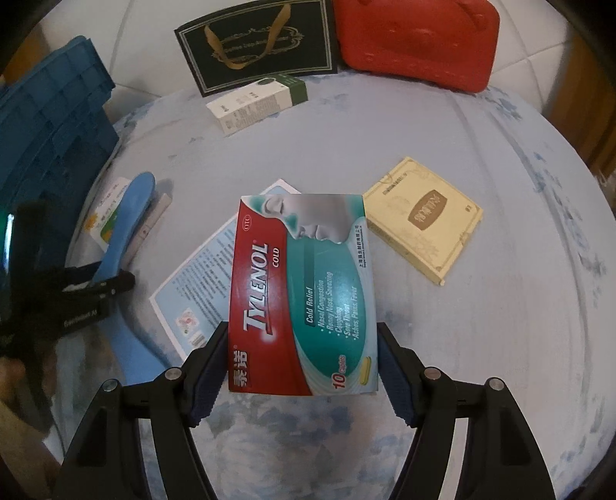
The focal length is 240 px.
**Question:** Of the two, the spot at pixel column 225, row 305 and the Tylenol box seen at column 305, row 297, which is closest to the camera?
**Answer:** The Tylenol box seen at column 305, row 297 is closer.

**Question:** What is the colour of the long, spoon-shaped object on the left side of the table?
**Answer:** Light blue

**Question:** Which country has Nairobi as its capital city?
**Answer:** Kenya

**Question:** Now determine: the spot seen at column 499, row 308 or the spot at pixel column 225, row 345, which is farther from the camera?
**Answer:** The spot seen at column 499, row 308 is deeper.

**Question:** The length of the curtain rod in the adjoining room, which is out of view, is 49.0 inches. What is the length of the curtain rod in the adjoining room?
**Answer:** The curtain rod in the adjoining room is 49.0 inches long.

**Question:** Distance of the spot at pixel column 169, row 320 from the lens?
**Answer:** 6.3 inches or so.

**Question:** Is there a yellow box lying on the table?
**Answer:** Yes, a yellow box is lying on the table.

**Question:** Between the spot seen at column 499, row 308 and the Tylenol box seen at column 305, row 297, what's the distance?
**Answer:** 6.9 inches

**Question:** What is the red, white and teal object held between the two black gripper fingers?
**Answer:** It is a box of Tylenol Cold medicine.

